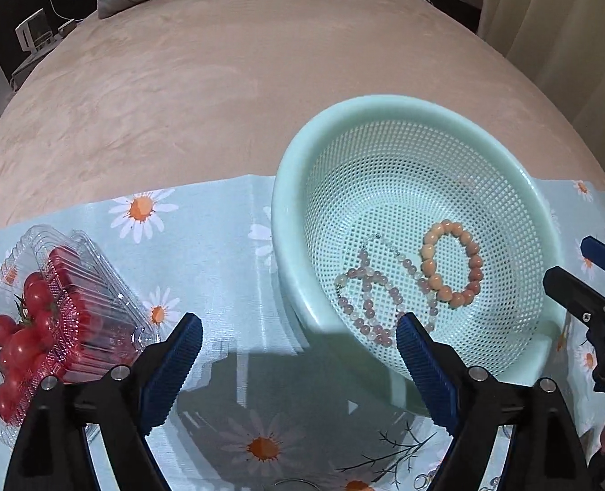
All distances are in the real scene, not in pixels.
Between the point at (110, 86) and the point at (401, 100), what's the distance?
approximately 41.0 centimetres
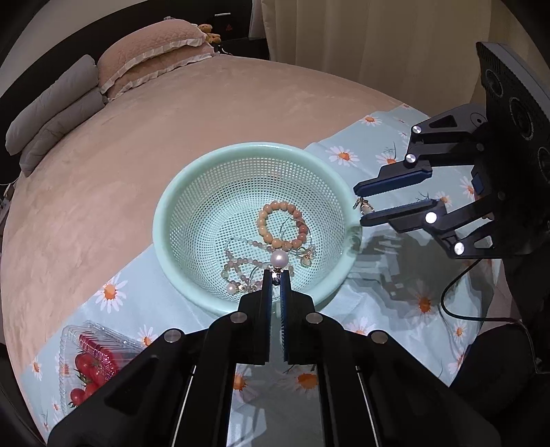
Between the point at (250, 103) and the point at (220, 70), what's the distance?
approximately 44.9 centimetres
